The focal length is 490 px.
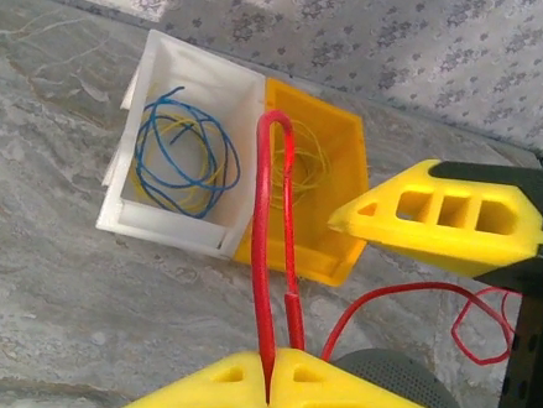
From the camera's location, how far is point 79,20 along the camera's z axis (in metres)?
0.496

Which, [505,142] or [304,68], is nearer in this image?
[304,68]

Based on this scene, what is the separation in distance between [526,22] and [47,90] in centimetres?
57.8

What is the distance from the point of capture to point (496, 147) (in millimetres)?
827

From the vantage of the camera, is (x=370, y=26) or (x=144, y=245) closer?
(x=144, y=245)

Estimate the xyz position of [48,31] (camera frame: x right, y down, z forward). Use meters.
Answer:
(-0.223, -0.172, 0.472)

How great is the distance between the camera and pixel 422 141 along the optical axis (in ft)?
2.359

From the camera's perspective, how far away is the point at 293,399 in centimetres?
7.1

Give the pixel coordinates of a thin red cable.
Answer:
[260, 245]

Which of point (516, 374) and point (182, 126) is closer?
point (516, 374)

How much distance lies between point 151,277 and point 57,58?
236mm

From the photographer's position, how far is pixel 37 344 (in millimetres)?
352

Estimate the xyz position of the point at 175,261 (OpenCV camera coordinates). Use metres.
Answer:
(-0.087, 0.052, 0.437)

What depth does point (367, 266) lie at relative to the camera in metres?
0.556

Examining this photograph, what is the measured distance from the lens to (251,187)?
41.8 centimetres

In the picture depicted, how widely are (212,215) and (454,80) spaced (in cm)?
45.3

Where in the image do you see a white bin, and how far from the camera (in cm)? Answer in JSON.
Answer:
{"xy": [137, 214], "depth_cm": 39.1}

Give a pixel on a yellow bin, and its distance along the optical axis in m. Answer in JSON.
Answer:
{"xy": [330, 263], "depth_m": 0.474}

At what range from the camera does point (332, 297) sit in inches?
20.10

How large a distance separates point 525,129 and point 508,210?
808 mm
